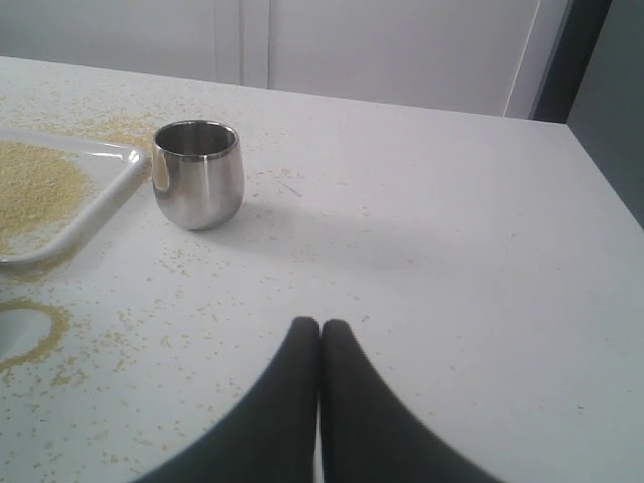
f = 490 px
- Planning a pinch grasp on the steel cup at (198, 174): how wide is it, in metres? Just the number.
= 0.073
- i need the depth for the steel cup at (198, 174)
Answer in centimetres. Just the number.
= 38.6
